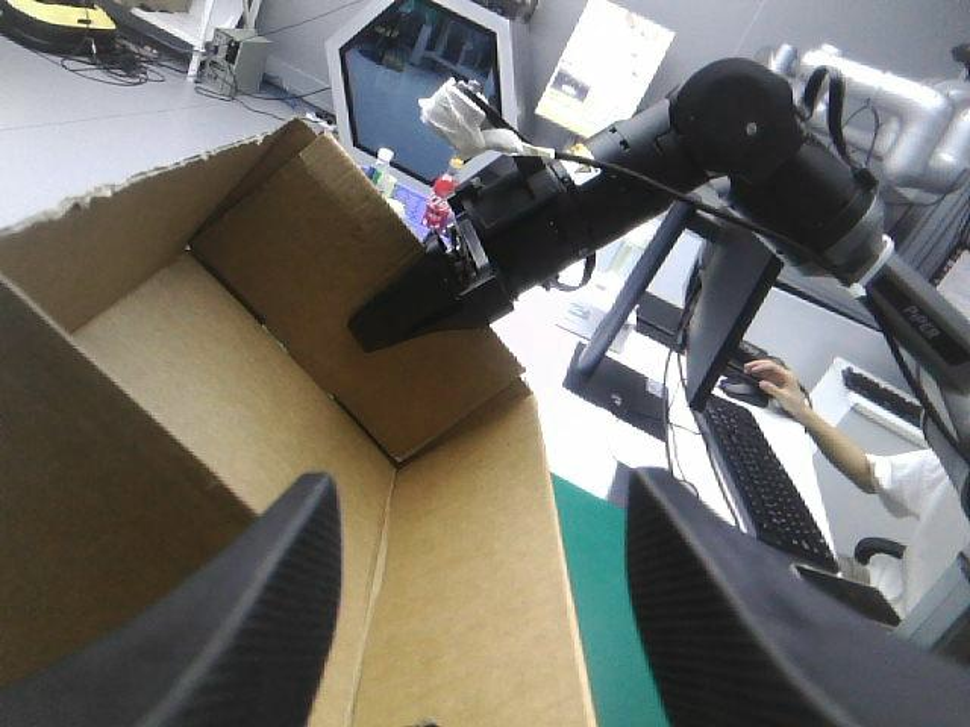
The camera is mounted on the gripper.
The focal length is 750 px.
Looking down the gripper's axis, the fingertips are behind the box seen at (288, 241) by 307 mm.
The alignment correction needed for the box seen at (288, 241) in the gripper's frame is 104 mm to the left and 32 mm down.
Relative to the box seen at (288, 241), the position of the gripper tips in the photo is lower.
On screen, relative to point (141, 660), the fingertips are higher.
